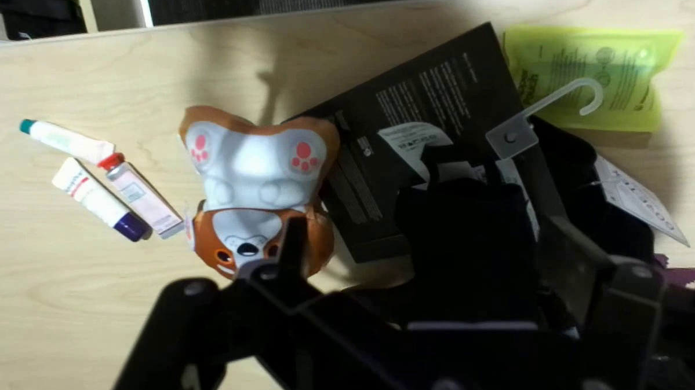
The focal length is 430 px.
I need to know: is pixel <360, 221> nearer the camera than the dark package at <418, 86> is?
No
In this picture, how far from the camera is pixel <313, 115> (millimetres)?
About 292 millimetres.
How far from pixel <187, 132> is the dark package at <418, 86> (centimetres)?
Straight line: 14.9 centimetres.
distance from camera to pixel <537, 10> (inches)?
Maybe 10.2 inches.
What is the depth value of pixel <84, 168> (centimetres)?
It's 34.5 centimetres away.
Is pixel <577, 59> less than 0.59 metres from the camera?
Yes
